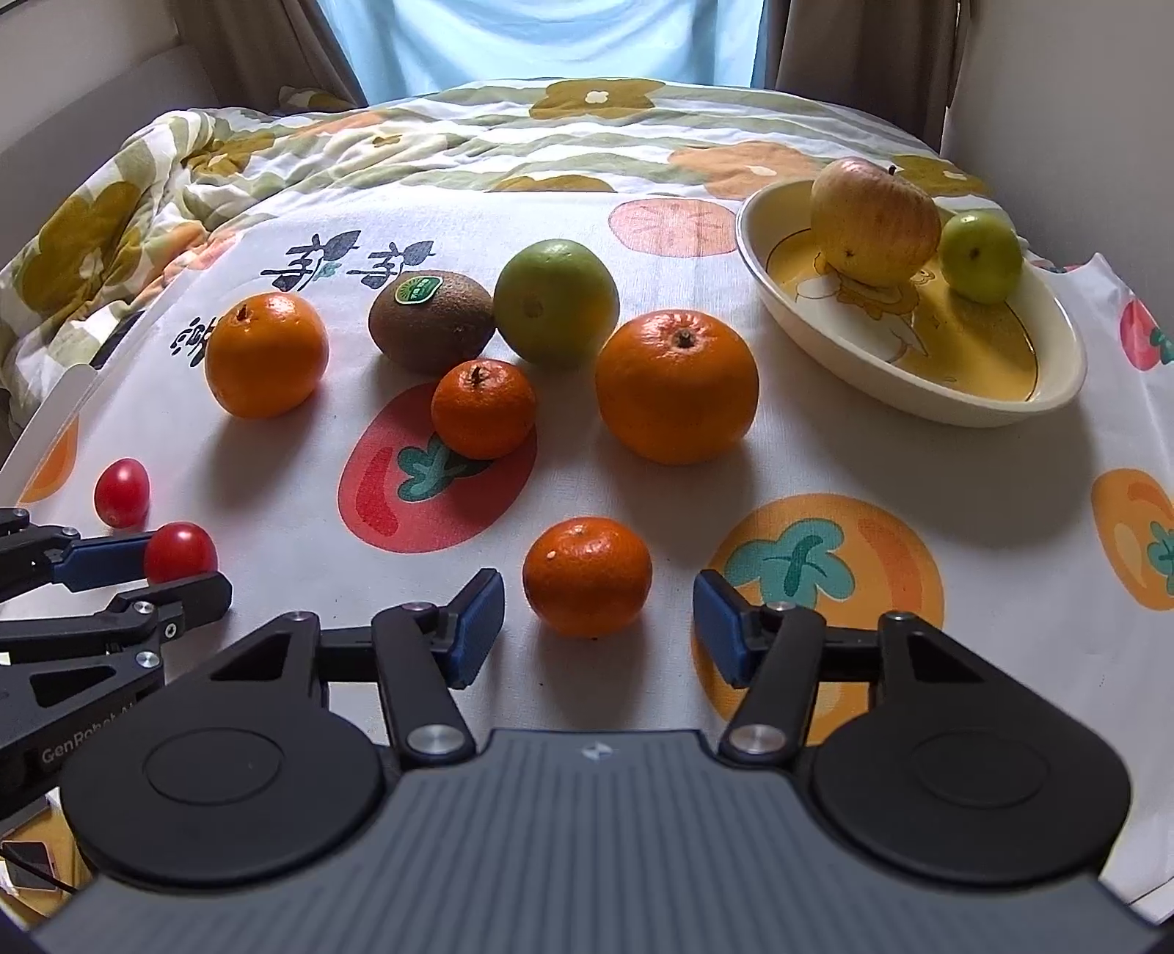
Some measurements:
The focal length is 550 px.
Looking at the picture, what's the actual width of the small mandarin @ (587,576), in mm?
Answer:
Roughly 36 mm.
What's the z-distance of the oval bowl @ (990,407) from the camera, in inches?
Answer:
Around 6.6 in.
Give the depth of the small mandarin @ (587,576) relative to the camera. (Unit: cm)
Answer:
It's about 14.2 cm away.
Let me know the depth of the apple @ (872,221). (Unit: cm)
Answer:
I'd estimate 22.1 cm.
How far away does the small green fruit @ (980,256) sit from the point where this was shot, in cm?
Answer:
22.8 cm, roughly.
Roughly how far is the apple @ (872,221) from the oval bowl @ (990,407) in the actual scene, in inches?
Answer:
Somewhere around 4.3 in.
